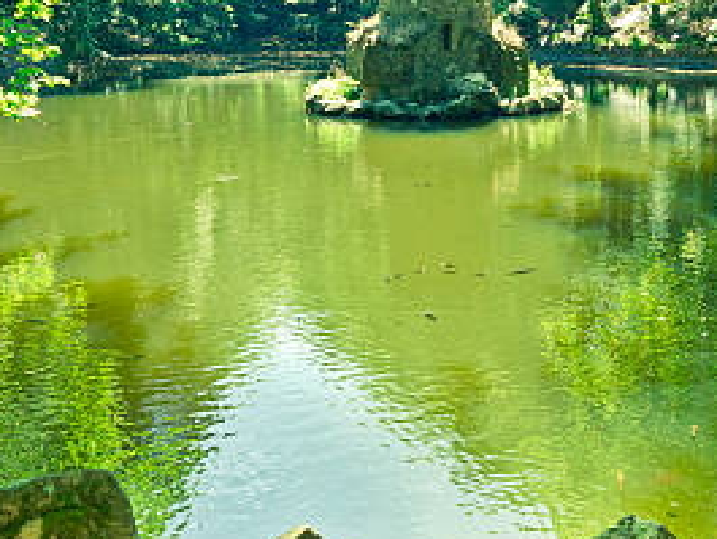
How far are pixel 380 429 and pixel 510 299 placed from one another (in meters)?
3.74

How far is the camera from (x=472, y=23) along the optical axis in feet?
115

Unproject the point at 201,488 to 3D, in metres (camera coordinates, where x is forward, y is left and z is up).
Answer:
(7.61, 1.08, -1.53)

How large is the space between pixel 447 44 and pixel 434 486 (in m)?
29.1

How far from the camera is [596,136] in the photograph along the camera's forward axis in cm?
2575

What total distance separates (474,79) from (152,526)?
28.0m

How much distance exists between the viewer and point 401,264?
1372 cm

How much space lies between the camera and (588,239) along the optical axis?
47.9 feet

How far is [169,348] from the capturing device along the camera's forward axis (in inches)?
421

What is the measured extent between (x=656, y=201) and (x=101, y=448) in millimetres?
11278

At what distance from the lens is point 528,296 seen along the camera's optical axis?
466 inches

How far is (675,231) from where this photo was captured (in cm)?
1471

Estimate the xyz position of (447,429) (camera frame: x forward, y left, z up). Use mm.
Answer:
(8413, -718, -1265)

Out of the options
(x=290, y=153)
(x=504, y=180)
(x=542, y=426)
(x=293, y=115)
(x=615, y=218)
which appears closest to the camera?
(x=542, y=426)

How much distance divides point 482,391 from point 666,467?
6.85ft

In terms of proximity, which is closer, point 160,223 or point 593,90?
point 160,223

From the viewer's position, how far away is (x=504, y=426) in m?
8.38

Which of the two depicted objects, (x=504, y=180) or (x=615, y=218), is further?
(x=504, y=180)

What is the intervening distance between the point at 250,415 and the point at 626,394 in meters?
3.15

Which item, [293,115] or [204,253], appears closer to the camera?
[204,253]

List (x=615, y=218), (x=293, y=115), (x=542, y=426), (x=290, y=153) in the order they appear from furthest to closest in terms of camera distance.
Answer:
(x=293, y=115) → (x=290, y=153) → (x=615, y=218) → (x=542, y=426)

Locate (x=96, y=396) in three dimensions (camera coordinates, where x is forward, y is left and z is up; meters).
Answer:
(9.43, 2.24, -1.09)

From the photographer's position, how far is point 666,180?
18.9 meters
